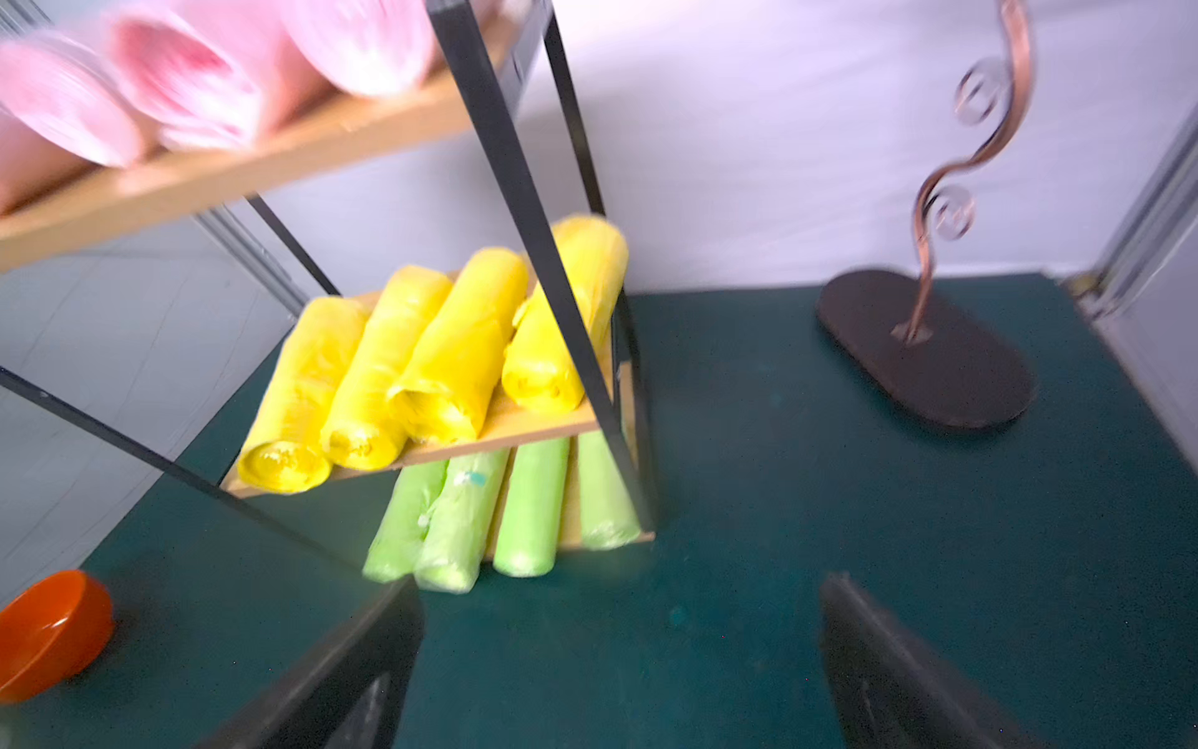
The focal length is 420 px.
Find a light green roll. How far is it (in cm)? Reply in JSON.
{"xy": [463, 508], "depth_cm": 37.8}
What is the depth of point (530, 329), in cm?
25.4
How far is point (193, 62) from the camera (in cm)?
15.7
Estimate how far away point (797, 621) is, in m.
0.31
